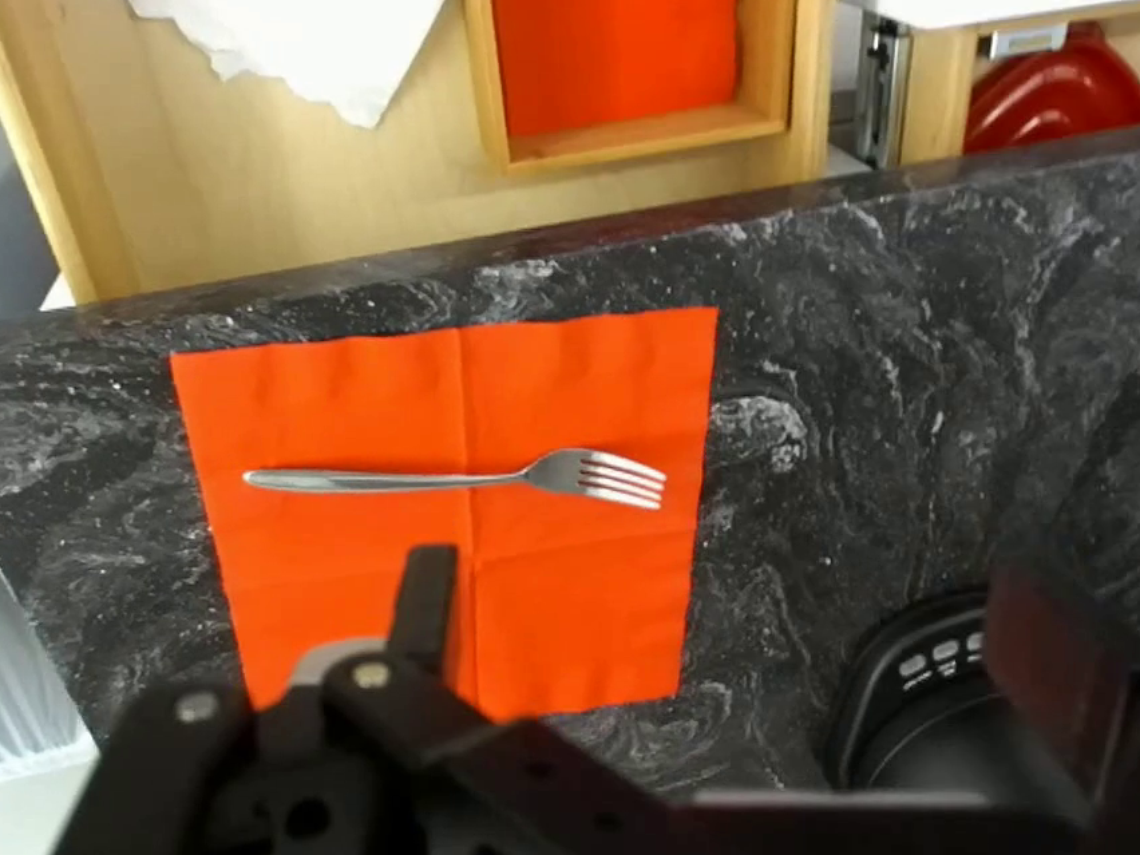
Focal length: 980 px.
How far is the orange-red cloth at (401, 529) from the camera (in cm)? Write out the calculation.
Real size ≈ 24.2 cm
Endpoints: (215, 546), (698, 504)
Size in pixels = √((698 − 215)² + (546 − 504)²) = 485 px
Depth = focal length × real size ÷ size in pixels = 980 × 24.2 ÷ 485 = 48.9 cm
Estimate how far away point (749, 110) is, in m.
0.529
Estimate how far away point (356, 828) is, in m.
0.116
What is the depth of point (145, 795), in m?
0.093
